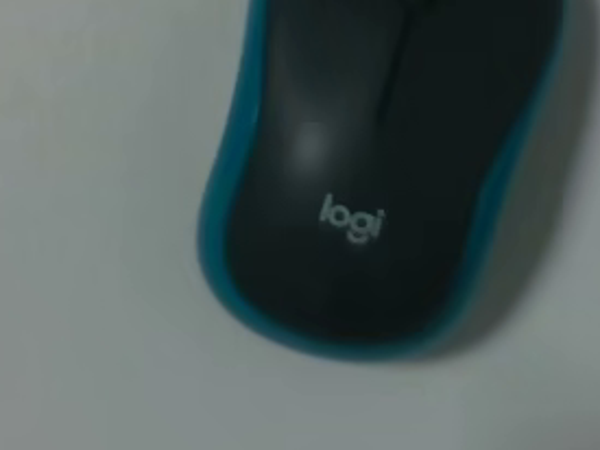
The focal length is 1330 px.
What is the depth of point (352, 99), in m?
0.229
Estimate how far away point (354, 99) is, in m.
0.229
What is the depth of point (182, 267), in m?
0.273
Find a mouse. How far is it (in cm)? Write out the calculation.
Position in the image: (406, 29)
Endpoints: (238, 75), (527, 141)
Span in the image = sqrt((527 - 238)**2 + (141 - 75)**2) = 296 px
Physical span ~ 5.3 cm
Depth = focal length * physical span / span in the image = 1330 * 5.3 / 296 = 23.8 cm
